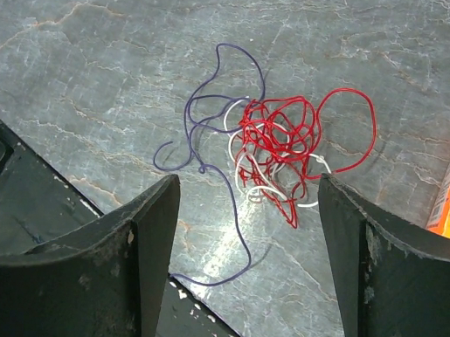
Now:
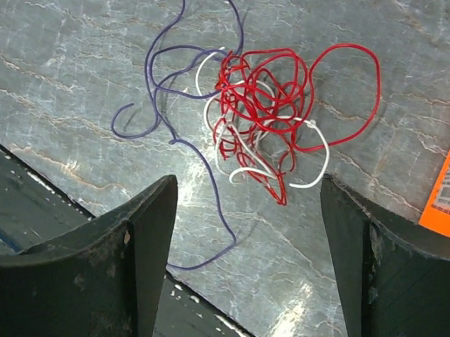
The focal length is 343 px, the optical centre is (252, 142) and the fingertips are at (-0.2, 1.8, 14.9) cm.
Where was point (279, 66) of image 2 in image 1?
[293, 112]
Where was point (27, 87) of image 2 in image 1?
[90, 130]
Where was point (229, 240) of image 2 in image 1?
[245, 262]
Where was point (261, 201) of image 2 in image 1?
[275, 226]
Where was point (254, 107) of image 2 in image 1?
[270, 140]
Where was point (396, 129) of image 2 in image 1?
[394, 163]
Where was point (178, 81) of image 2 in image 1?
[210, 125]
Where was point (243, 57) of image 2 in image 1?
[263, 103]
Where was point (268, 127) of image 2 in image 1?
[281, 157]
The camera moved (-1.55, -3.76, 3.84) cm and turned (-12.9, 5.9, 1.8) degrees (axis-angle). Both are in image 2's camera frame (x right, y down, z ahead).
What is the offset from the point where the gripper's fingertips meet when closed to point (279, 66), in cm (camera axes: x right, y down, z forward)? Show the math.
In image 1: (293, 112)
Lens distortion: small
With the camera's turn undone = (293, 112) rotated by (12.9, -5.9, -1.8) degrees = (256, 31)
Shift in y = 31 - 66 = -35 px
Pixels from centre = 31 - 142 = -111 px
Depth = (focal length × move down - pixels from centre × move ahead) / shift = (343 × (-3.76) - (-111) × 3.84) / (-35) = (-1289.68 - (-426.24)) / (-35) = -863.44 / (-35) = 24.7 cm
Right of the camera = (x - centre x) × depth / focal length = (279 - 252) × 24.7 / 343 = 1.9 cm
Down from the camera = (y - centre y) × depth / focal length = (66 - 142) × 24.7 / 343 = -5.5 cm
Offset = (right, down, depth) - fingertips = (1.9, -5.5, 24.7) - (-0.2, 1.8, 14.9) = (2.1, -7.3, 9.8) cm
Is that point where the fingertips would close? no
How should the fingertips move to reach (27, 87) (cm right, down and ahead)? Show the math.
In image 1: (90, 130)
Lens distortion: small
With the camera's turn undone = (90, 130) rotated by (12.9, -5.9, -1.8) degrees = (36, 54)
Shift in y = 54 - 87 = -33 px
Pixels from centre = 54 - 142 = -88 px
Depth = (focal length × move down - pixels from centre × move ahead) / shift = (343 × (-3.76) - (-88) × 3.84) / (-33) = (-1289.68 - (-337.92)) / (-33) = -951.76 / (-33) = 28.8 cm
Right of the camera ≈ -19.2 cm
Down from the camera ≈ -4.7 cm
Offset = (right, down, depth) - fingertips = (-19.2, -4.7, 28.8) - (-0.2, 1.8, 14.9) = (-19.0, -6.5, 13.9) cm
Is that point where the fingertips would close? no
